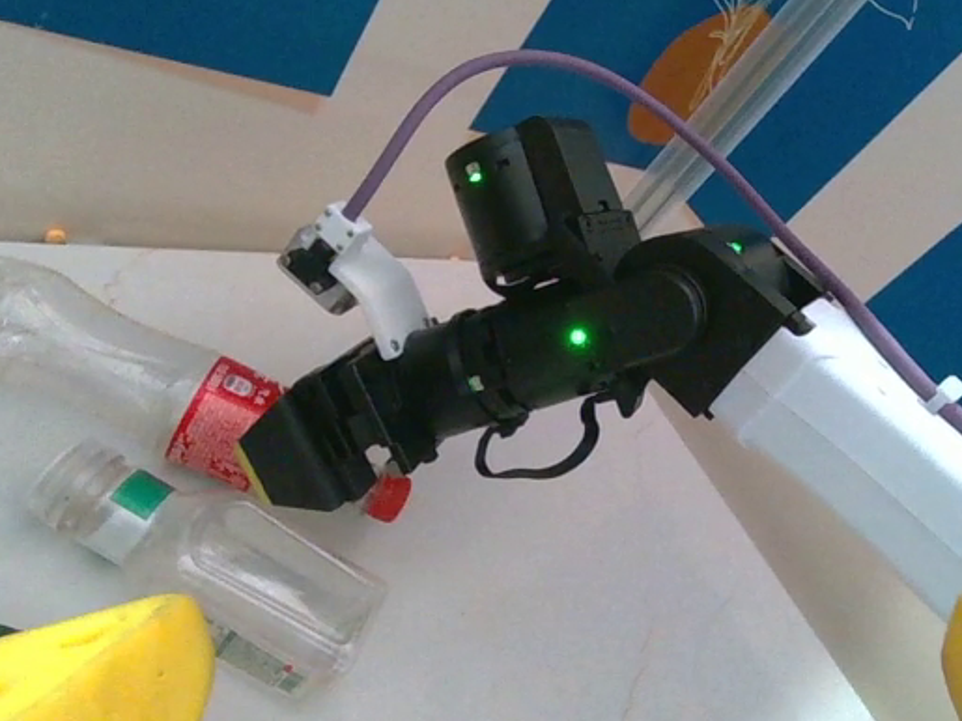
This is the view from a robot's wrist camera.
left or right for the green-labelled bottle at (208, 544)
Left

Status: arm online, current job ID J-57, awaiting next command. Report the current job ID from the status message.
The current job ID is J-57.

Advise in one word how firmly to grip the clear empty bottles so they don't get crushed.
Gently

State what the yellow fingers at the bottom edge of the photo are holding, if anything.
The yellow fingers don't appear to be holding anything.

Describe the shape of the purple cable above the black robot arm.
The purple cable curves in a long arch.

